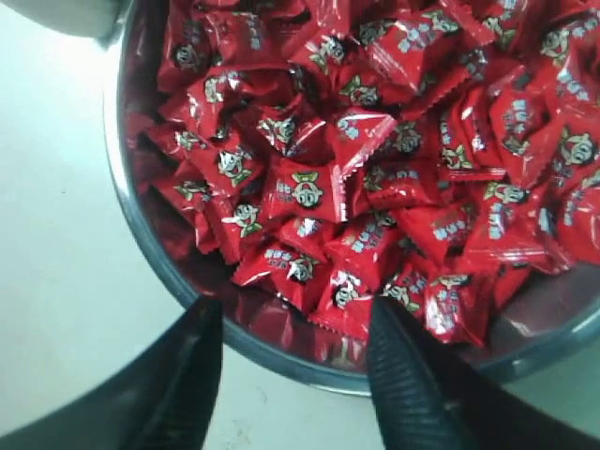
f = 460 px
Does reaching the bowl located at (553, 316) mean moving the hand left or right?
right
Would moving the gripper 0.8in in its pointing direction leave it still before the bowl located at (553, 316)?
yes
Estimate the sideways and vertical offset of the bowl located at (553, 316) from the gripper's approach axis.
right 3.6in and down 0.9in
